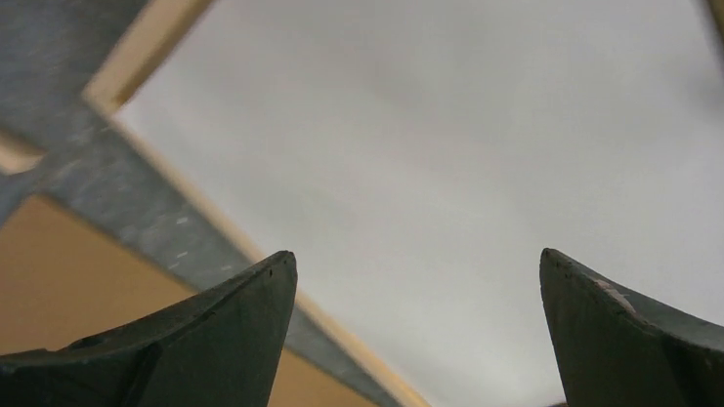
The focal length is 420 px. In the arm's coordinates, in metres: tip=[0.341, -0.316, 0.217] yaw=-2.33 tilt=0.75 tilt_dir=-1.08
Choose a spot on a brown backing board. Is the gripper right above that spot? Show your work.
Brown backing board: pixel (81, 287)
Spot straight below the gripper: (348, 183)
Gap right in the picture ≈ -0.193 m
Gap up in the picture ≈ -0.065 m
Picture right, in the arm's axes = (cos(yaw), sin(yaw)) = (cos(-2.33), sin(-2.33)) = (-0.688, -0.725)
Picture up, in the arm's axes = (-sin(yaw), cos(yaw)) = (0.725, -0.688)
Move = gap right × picture right + gap up × picture up = -0.193 × (-0.688, -0.725) + (-0.065) × (0.725, -0.688) = (0.086, 0.185) m
Target = tip + move = (0.341, -0.316) + (0.086, 0.185) = (0.427, -0.131) m
Length of the move = √(0.086² + 0.185²) = 0.204 m
Lined up (within 0.02 m)? 0.204 ≥ 0.02, so no
